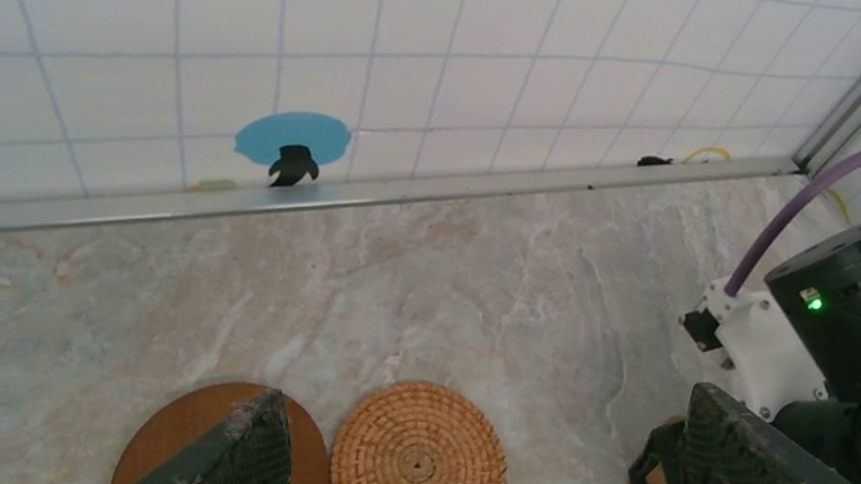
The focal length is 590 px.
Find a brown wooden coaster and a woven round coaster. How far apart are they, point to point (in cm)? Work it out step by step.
Brown wooden coaster: at (201, 408), depth ≈ 33.7 cm
Woven round coaster: at (417, 466), depth ≈ 35.3 cm
Difference in the image plane ≈ 12.9 cm
Depth difference = 35.3 − 33.7 = 1.6 cm
Total distance = √(difference in the image plane² + depth difference²) = √(12.9² + 1.6²) = 13.0 cm
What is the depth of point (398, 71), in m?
0.458
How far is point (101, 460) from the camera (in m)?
0.315
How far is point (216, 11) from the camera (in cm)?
37.5
